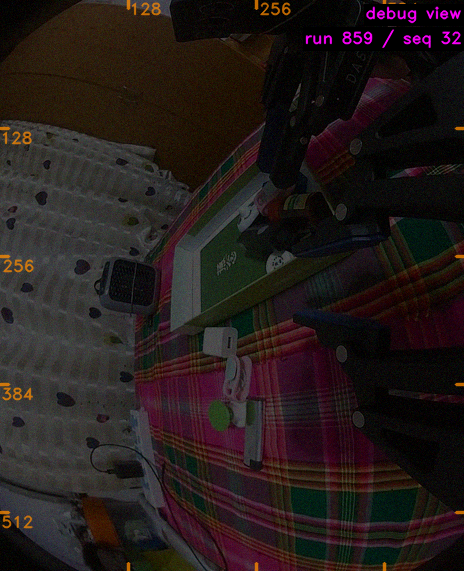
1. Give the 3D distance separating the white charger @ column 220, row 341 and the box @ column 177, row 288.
127 millimetres
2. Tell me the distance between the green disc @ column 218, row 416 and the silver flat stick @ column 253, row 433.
38 millimetres
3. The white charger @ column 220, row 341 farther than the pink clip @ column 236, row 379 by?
30 millimetres
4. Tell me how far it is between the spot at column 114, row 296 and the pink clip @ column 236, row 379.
318 millimetres
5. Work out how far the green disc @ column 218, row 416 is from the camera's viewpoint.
186 millimetres
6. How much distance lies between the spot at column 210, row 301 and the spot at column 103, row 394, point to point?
534 millimetres
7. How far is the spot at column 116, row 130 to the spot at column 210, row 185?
803 millimetres
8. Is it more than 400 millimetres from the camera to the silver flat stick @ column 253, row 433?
No
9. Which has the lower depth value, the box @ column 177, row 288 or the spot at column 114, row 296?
The box @ column 177, row 288
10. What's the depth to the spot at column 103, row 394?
507 millimetres
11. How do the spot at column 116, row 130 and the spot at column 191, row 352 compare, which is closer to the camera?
The spot at column 191, row 352
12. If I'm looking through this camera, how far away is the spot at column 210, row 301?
287 millimetres
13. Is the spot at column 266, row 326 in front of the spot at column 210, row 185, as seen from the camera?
Yes
